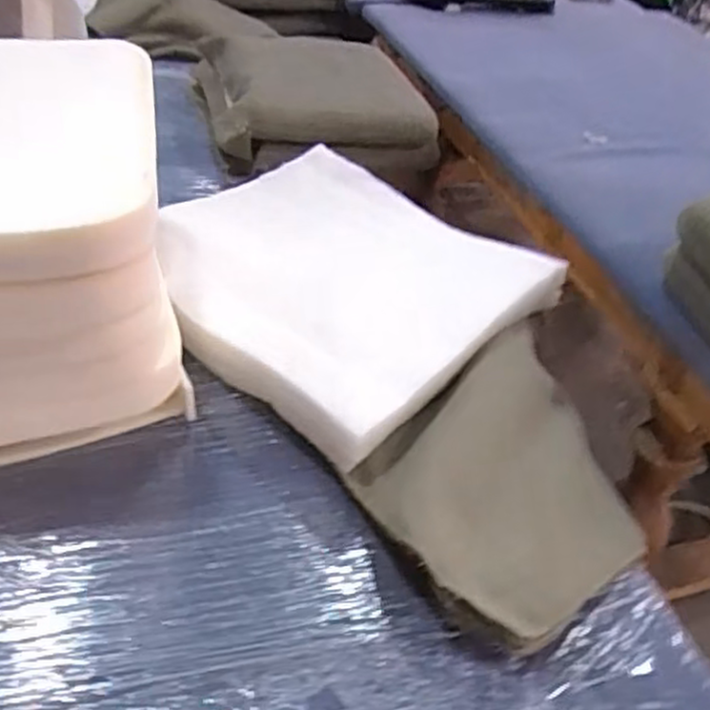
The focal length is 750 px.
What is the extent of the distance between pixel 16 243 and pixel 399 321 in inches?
20.79

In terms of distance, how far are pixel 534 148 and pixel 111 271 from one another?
38.57 inches

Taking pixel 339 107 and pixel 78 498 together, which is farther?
pixel 339 107

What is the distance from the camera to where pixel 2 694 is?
0.707 m

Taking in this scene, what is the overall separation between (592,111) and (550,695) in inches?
46.11

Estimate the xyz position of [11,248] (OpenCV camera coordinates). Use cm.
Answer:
(-30.2, -9.6, 65.4)

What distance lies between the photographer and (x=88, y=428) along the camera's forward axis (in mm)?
880

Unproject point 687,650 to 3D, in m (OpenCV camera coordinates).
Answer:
(0.350, 0.307, 0.829)

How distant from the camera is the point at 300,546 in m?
0.859

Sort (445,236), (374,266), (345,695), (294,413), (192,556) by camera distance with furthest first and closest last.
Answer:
(445,236) > (374,266) > (294,413) > (192,556) > (345,695)

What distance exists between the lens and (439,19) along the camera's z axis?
1.994m

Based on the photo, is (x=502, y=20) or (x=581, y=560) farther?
(x=502, y=20)

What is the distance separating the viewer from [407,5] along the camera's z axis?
2.068 meters

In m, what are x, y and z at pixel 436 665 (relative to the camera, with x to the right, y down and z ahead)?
(0.080, 0.304, 0.779)

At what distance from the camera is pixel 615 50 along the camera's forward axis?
1.782m

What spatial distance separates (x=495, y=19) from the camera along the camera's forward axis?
2.062 metres

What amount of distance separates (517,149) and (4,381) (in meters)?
1.022

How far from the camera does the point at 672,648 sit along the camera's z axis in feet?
2.706

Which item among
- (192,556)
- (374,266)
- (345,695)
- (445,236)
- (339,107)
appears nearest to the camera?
(345,695)

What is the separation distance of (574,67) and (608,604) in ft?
4.401

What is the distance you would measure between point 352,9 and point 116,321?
1.644 metres

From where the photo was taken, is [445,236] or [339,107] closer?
[445,236]

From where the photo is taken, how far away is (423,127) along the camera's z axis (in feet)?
4.753
